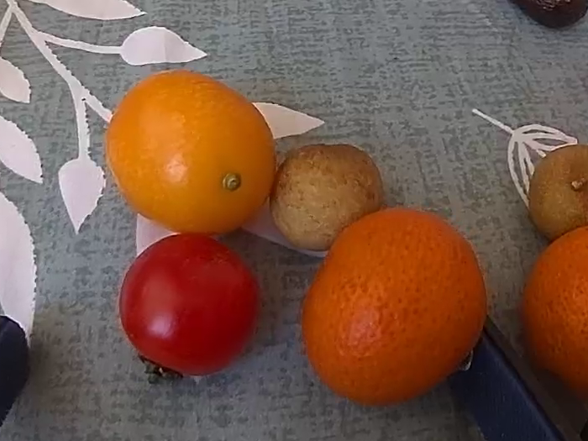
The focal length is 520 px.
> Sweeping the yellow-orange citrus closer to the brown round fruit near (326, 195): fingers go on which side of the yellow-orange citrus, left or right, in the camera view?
left
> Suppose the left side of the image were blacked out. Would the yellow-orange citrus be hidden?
yes
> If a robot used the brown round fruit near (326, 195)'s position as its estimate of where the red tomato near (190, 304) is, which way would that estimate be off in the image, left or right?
right
